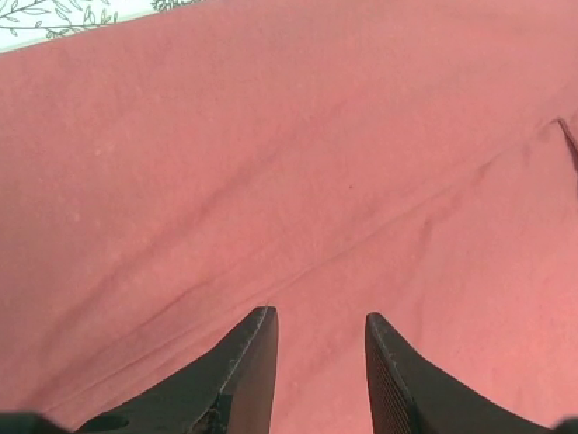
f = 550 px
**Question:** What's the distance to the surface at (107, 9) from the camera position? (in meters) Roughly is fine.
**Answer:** Its depth is about 0.22 m.

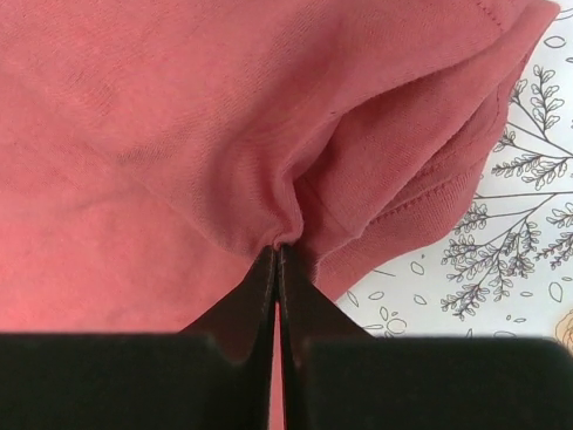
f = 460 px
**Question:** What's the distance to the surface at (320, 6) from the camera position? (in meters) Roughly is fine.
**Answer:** Its depth is about 0.13 m.

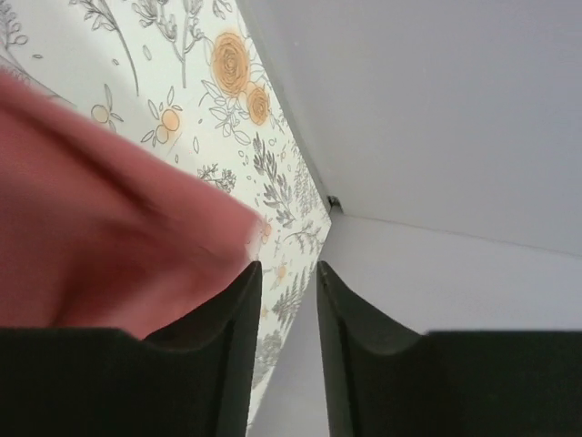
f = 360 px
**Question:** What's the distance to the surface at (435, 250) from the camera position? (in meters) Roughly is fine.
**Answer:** Its depth is about 0.43 m.

